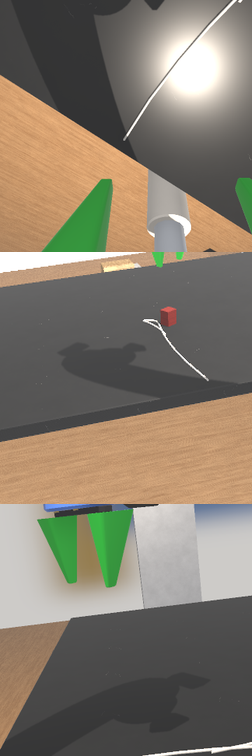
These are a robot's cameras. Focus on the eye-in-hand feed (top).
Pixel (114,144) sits 13.9 in from the camera.
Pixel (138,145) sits 13.8 in from the camera.
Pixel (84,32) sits 10.5 in from the camera.
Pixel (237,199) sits 15.5 in from the camera.
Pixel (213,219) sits 62.7 in from the camera.
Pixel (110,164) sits 54.9 in from the camera.
